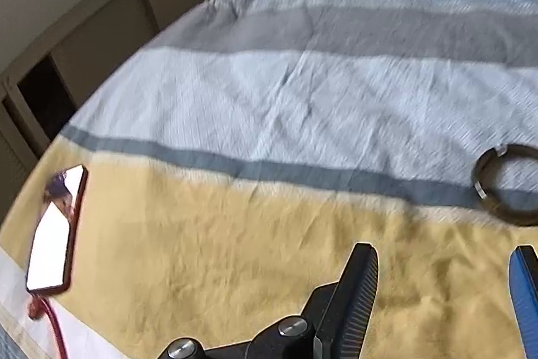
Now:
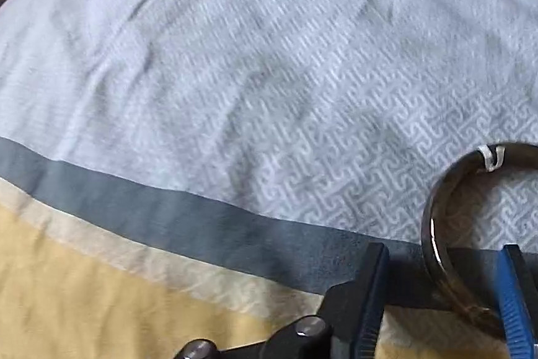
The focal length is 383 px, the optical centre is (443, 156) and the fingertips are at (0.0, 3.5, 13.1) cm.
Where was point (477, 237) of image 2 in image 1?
[495, 183]
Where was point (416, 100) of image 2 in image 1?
[465, 129]
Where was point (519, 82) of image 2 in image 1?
[516, 117]
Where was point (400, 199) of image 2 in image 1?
[460, 169]
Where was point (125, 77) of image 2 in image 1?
[295, 119]
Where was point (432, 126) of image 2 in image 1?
[473, 140]
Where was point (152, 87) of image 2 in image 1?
[318, 124]
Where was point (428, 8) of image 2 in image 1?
[467, 82]
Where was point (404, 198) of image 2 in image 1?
[462, 169]
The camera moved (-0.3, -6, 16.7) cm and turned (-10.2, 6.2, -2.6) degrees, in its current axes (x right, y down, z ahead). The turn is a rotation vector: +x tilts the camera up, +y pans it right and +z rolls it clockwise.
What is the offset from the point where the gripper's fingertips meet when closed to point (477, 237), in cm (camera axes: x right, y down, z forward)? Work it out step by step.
Match in image 1: (495, 183)
Lens distortion: small
Corrected for the turn = (495, 183) rotated by (10.2, -6.2, 2.6) degrees = (454, 116)
Shift in y = 116 - 237 = -121 px
Pixels from centre = 116 - 156 = -40 px
Depth = (focal length * move down - pixels from centre * move ahead) / shift = (383 * (-6) - (-40) * 16.7) / (-121) = (-2298 - (-668)) / (-121) = -1630 / (-121) = 13.5 cm
Right of the camera = (x - centre x) * depth / focal length = (477 - 443) * 13.5 / 383 = 1.2 cm
Down from the camera = (y - centre y) * depth / focal length = (237 - 156) * 13.5 / 383 = 2.9 cm
Offset = (right, down, depth) - fingertips = (1.2, 2.9, 13.5) - (0.0, 3.5, 13.1) = (1.2, -0.6, 0.4) cm
Between the fingers? maybe
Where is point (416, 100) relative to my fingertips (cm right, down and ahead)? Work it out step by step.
Match in image 1: (465, 129)
Lens distortion: small
Corrected for the turn = (465, 129) rotated by (10.2, -6.2, 2.6) degrees = (426, 59)
Shift in y = 59 - 100 = -41 px
Pixels from centre = 59 - 156 = -97 px
Depth = (focal length * move down - pixels from centre * move ahead) / shift = (383 * (-6) - (-97) * 16.7) / (-41) = (-2298 - (-1619.9)) / (-41) = -678.1 / (-41) = 16.5 cm
Right of the camera = (x - centre x) * depth / focal length = (416 - 443) * 16.5 / 383 = -1.2 cm
Down from the camera = (y - centre y) * depth / focal length = (100 - 156) * 16.5 / 383 = -2.4 cm
Offset = (right, down, depth) - fingertips = (-1.2, -2.4, 16.5) - (0.0, 3.5, 13.1) = (-1.2, -5.9, 3.4) cm
Between the fingers? no
